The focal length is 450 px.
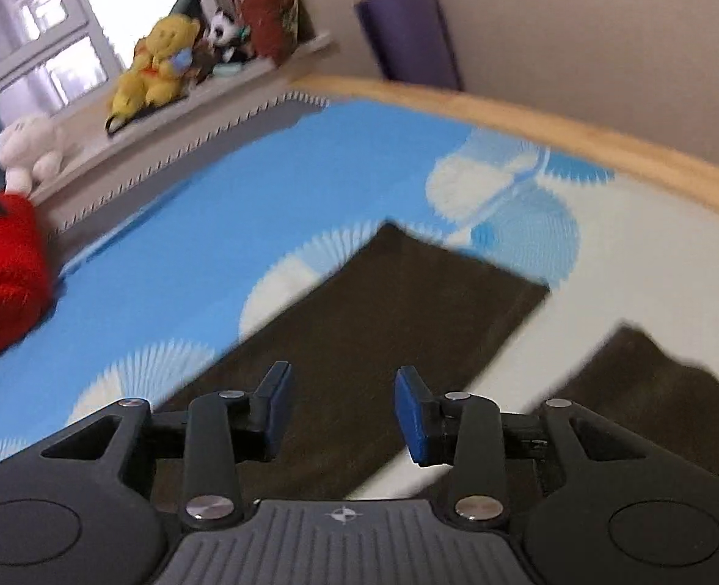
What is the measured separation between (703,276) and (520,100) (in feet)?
2.802

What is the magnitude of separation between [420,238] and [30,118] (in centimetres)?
125.7

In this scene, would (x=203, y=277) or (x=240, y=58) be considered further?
(x=240, y=58)

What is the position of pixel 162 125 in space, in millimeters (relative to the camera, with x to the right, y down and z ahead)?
(-567, -474, 1159)

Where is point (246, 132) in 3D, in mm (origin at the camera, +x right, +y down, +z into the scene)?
(-300, -421, 1132)

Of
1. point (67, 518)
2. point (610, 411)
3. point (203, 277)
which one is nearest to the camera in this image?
point (67, 518)

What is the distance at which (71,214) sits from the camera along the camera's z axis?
1123 millimetres

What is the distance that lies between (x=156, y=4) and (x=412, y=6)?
51.71 inches

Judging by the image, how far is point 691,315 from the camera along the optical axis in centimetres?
33.4

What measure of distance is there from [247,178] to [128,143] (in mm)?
528

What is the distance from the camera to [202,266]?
0.688m

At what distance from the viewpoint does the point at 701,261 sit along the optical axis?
363mm

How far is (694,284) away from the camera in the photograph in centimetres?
35.2

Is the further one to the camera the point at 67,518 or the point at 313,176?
the point at 313,176

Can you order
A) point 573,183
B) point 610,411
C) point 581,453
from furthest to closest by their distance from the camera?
point 573,183 → point 610,411 → point 581,453

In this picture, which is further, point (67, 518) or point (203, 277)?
point (203, 277)

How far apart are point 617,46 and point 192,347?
0.943 m

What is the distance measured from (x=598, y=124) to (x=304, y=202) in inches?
27.40

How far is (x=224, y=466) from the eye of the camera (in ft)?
0.222

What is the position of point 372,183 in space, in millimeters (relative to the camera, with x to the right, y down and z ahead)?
(20, -169, 694)

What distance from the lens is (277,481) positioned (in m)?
0.363

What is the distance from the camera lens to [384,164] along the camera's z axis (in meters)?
0.724

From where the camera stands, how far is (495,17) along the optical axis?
0.937 metres
